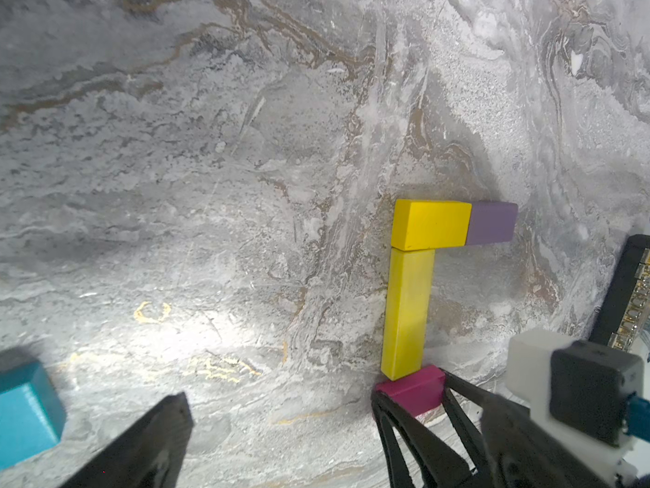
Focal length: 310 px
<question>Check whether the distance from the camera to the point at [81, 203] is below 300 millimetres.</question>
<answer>yes</answer>
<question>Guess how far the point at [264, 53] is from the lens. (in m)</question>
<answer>0.144 metres</answer>
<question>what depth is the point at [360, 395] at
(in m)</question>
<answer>0.228 metres</answer>
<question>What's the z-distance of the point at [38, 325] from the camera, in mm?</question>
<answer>128 millimetres</answer>
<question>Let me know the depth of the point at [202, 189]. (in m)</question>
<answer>0.145 metres</answer>
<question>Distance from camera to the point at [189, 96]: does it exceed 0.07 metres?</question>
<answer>yes</answer>
